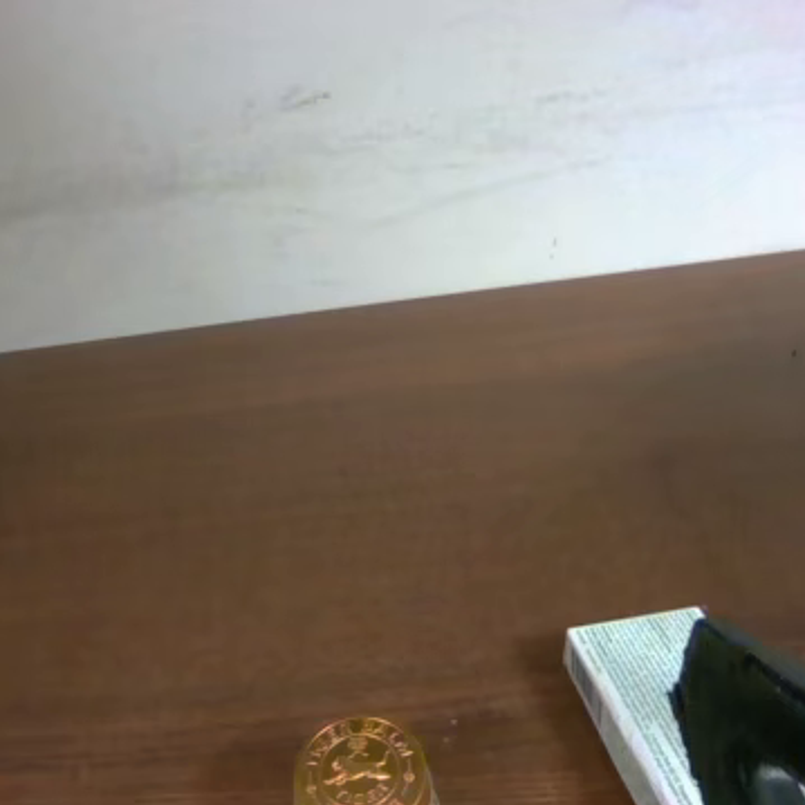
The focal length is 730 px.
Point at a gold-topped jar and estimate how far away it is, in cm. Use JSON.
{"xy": [364, 759], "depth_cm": 20.7}
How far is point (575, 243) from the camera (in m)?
0.589
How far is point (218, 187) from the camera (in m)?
0.572
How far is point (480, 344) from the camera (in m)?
0.528
